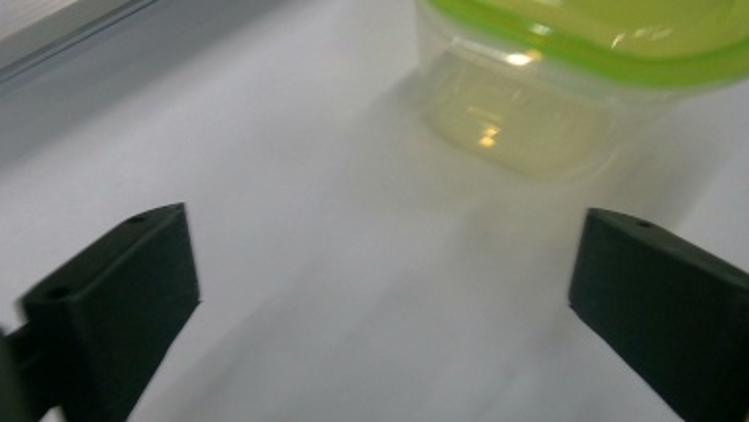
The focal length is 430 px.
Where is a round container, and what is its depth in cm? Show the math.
Location: (549, 73)
Endpoints: (426, 87), (712, 87)
Size in pixels = 712 − 426 = 286 px
Physical size ≈ 11.5 cm
Depth = focal length × physical size / size in pixels = 430 × 11.5 / 286 = 17.3 cm
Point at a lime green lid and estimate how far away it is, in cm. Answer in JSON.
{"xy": [655, 44], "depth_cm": 17.8}
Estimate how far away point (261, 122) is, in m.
0.159
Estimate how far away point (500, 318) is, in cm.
12.9
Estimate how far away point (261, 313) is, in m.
0.129
